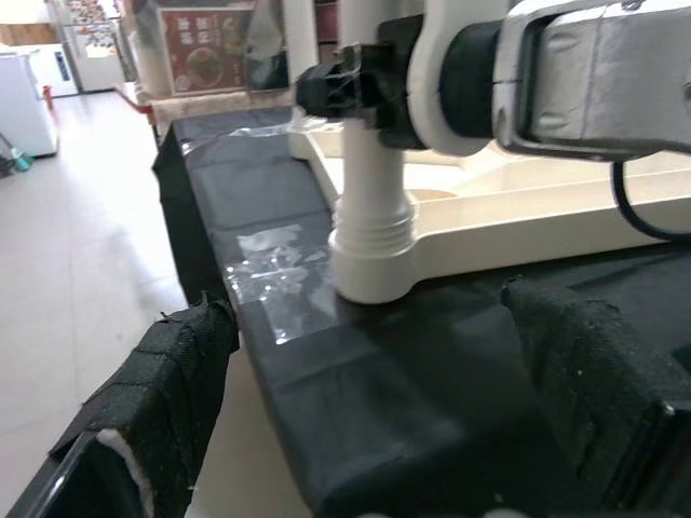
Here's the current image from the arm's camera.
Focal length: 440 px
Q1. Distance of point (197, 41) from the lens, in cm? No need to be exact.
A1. 104 cm.

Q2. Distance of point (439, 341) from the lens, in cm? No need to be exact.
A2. 24 cm.

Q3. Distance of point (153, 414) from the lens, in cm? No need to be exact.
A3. 7 cm.

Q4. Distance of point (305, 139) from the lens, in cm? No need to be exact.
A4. 52 cm.

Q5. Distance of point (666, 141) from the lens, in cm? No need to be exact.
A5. 12 cm.

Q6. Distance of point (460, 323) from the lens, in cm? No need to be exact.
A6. 26 cm.

